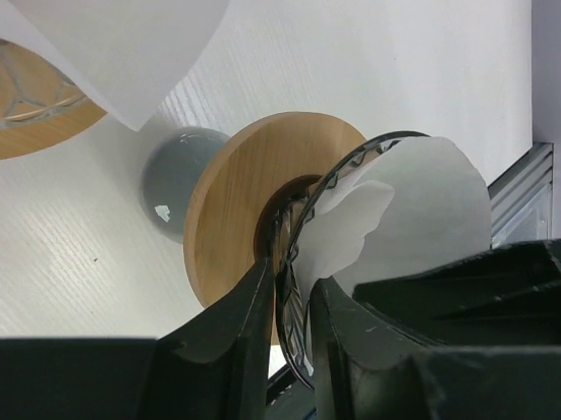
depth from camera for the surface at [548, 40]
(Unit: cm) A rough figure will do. I'd say 58 cm.
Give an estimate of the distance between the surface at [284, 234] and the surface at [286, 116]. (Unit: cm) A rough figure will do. About 5 cm apart.
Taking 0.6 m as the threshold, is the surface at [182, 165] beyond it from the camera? no
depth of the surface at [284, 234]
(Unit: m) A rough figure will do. Estimated at 0.18 m.
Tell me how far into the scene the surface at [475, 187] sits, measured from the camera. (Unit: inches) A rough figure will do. Roughly 6 in.
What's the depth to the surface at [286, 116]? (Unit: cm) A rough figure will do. I'd say 17 cm.
